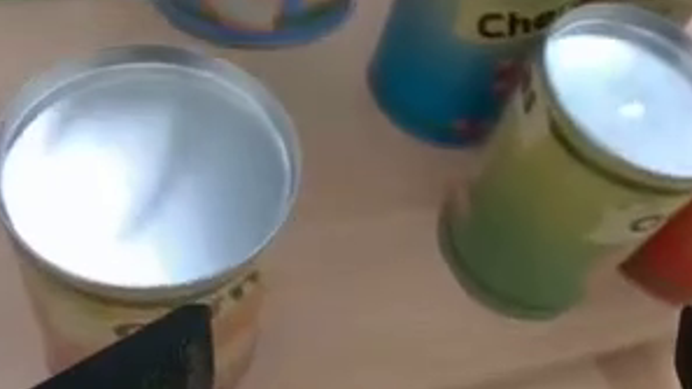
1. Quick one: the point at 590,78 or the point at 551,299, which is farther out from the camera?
the point at 551,299
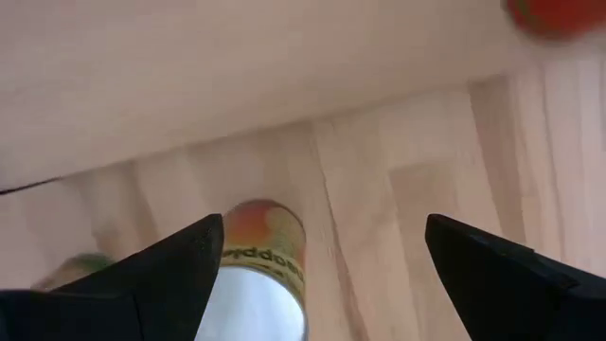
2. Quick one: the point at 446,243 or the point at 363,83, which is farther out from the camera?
the point at 363,83
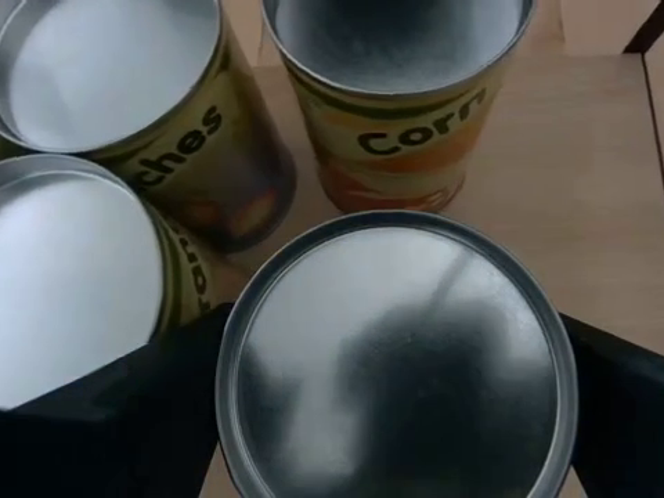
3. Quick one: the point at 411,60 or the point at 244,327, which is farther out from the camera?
the point at 411,60
